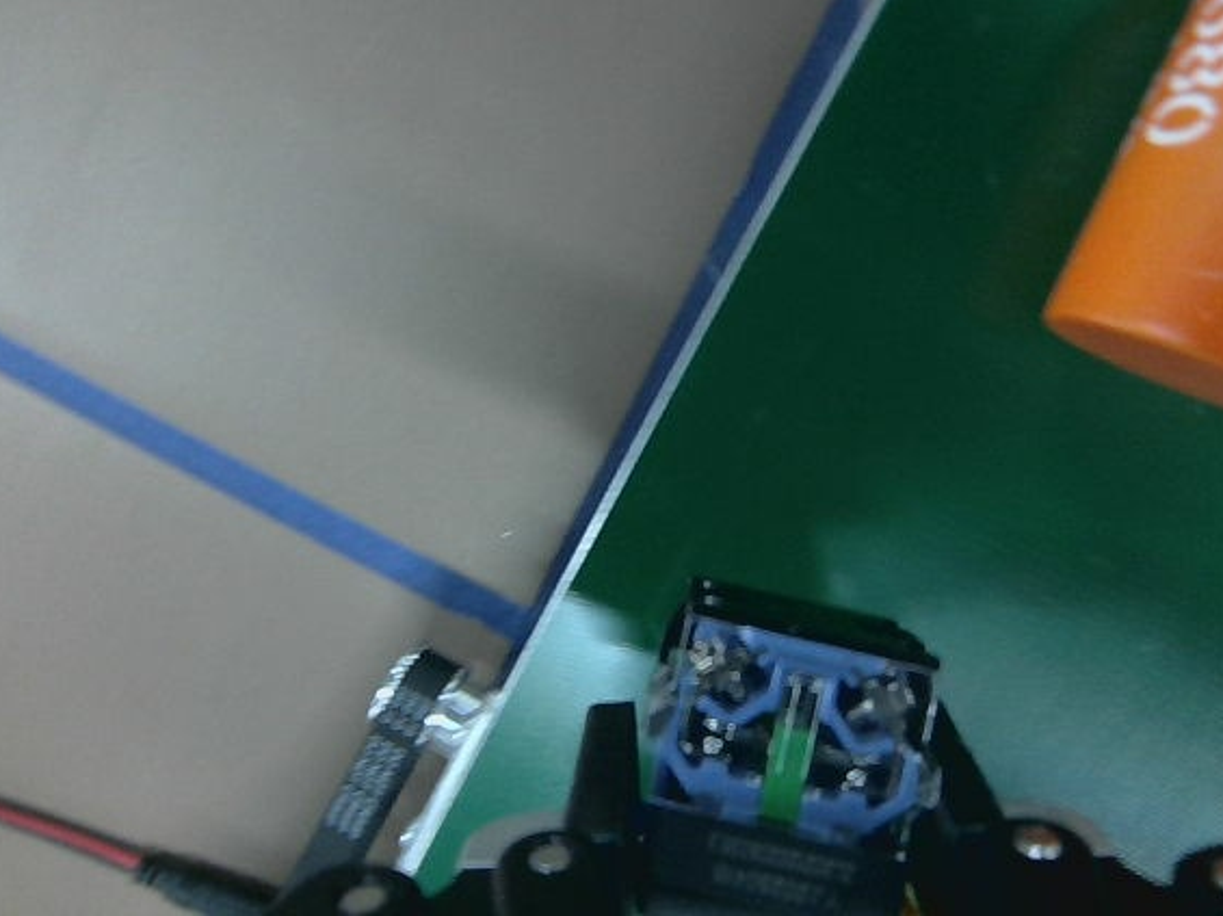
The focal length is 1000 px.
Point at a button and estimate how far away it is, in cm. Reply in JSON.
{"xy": [791, 733], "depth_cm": 13.7}
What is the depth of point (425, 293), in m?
0.264
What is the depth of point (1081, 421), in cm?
18.3
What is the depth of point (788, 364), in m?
0.186
